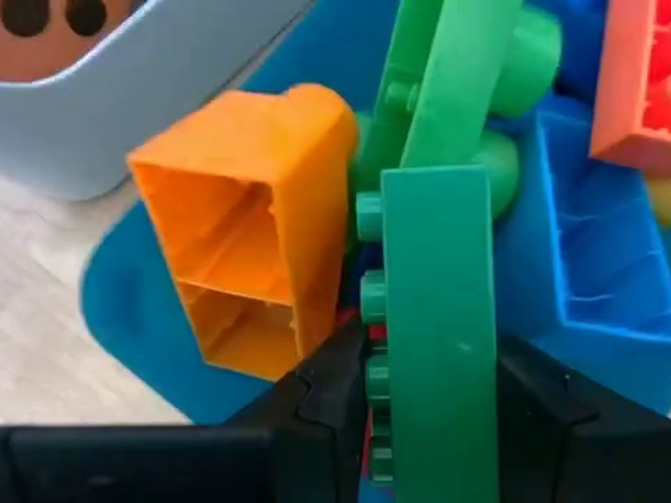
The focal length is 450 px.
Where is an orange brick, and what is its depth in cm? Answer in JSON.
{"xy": [256, 236], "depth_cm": 10.9}
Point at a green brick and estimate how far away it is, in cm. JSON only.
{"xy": [435, 294], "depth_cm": 8.2}
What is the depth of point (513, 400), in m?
0.07
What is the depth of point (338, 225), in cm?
11.2
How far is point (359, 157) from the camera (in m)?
0.12
